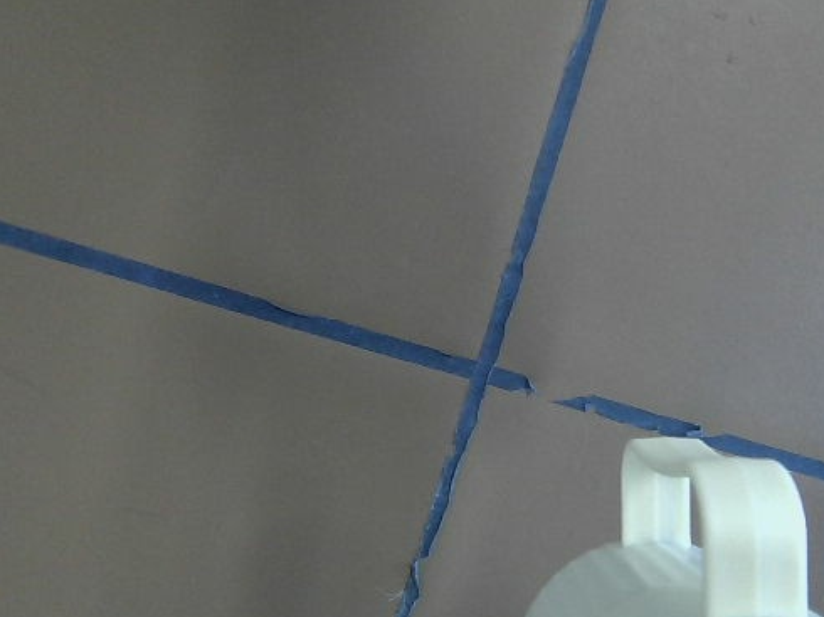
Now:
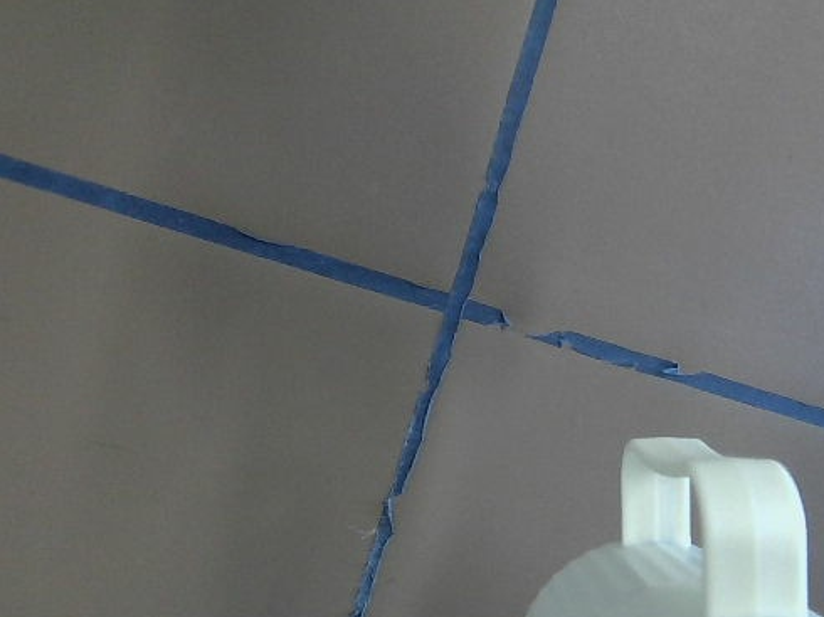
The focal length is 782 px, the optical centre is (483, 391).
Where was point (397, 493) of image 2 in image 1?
[424, 556]
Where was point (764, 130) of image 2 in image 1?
[783, 199]
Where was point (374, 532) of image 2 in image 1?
[400, 594]
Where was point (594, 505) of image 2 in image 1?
hidden
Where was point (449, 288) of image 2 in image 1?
[476, 356]
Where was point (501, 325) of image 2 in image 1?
[527, 391]
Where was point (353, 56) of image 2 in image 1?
[383, 135]
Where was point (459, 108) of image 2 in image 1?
[486, 183]
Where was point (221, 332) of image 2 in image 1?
[253, 401]
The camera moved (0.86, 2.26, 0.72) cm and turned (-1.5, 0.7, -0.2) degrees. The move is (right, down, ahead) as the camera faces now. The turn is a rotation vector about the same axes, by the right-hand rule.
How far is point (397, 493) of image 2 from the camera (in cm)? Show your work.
Match in image 1: (424, 556)
Lens distortion: small
Corrected for the turn = (424, 556) rotated by (1.5, -0.7, 0.2) degrees = (414, 535)
Shift in y = 535 - 493 = 42 px
Pixels from centre = 535 - 391 = 144 px
Depth = (focal length * move down - pixels from centre * move ahead) / shift = (782 * 2.26 - 144 * 0.72) / 42 = (1767.32 - 103.68) / 42 = 1663.64 / 42 = 39.6 cm
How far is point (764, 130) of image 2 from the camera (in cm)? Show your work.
Match in image 1: (783, 199)
Lens distortion: small
Corrected for the turn = (783, 199) rotated by (1.5, -0.7, 0.2) degrees = (775, 179)
Shift in y = 179 - 130 = 49 px
Pixels from centre = 179 - 391 = -212 px
Depth = (focal length * move down - pixels from centre * move ahead) / shift = (782 * 2.26 - (-212) * 0.72) / 49 = (1767.32 - (-152.64)) / 49 = 1919.96 / 49 = 39.2 cm
